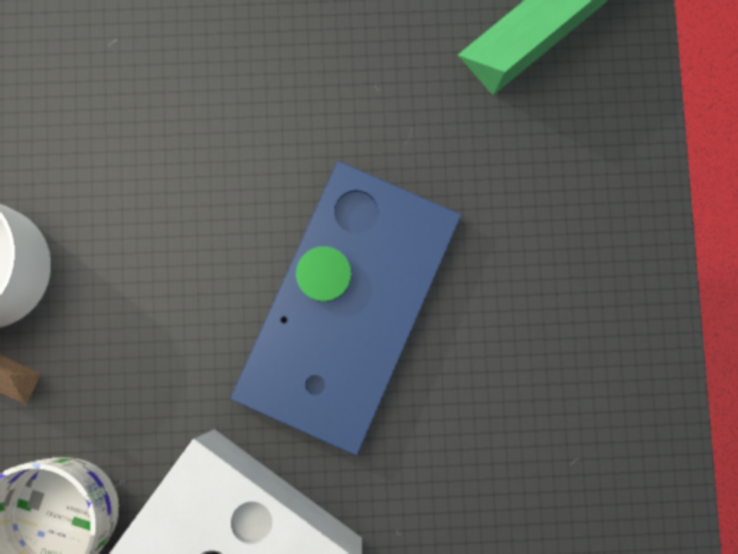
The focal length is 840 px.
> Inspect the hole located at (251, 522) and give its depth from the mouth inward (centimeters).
1.1 cm.
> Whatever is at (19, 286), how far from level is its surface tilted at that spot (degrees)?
90°.
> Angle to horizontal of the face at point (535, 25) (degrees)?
52°.
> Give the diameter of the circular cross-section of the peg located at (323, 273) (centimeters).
3.4 cm.
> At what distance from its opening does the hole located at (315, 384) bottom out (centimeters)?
0.7 cm.
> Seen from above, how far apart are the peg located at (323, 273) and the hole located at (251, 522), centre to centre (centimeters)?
14.9 cm.
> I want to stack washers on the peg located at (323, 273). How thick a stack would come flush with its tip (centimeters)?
0.8 cm.
